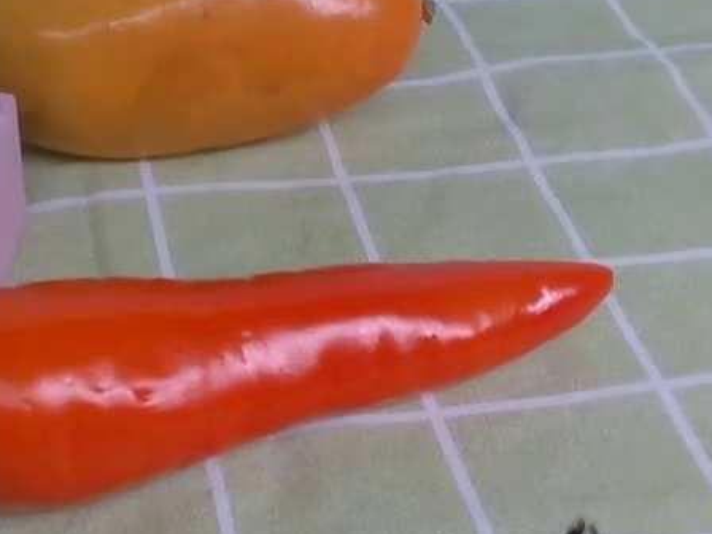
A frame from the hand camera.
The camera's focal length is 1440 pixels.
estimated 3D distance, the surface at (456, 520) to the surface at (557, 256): 0.09m
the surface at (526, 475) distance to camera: 0.30m
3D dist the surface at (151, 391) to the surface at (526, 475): 0.08m
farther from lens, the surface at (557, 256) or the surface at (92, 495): The surface at (557, 256)
